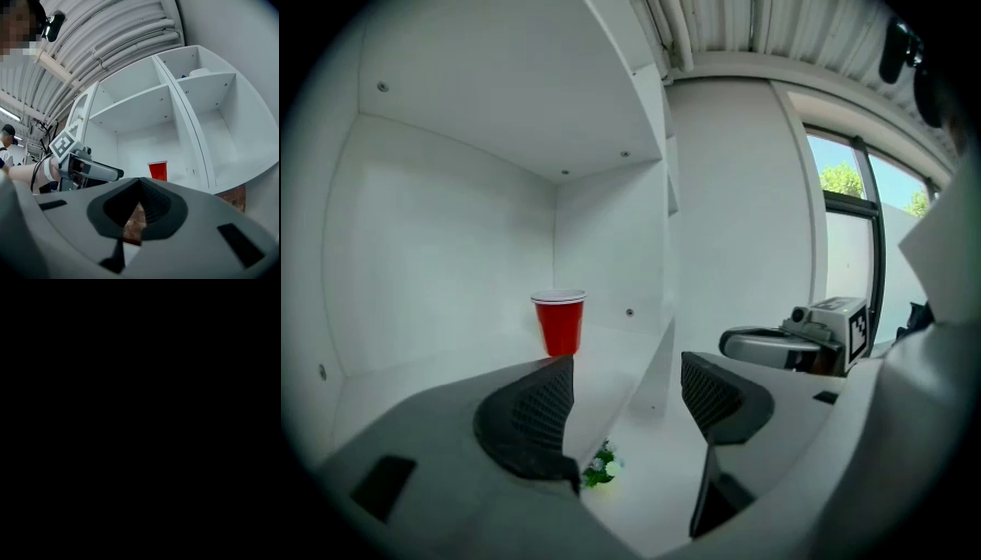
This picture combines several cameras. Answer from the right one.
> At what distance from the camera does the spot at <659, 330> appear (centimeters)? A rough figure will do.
28 centimeters
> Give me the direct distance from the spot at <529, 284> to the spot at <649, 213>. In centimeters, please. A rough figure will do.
26 centimeters
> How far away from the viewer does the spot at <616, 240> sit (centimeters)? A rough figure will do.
30 centimeters
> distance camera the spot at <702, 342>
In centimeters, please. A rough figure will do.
63 centimeters
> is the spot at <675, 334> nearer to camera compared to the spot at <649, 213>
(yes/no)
no
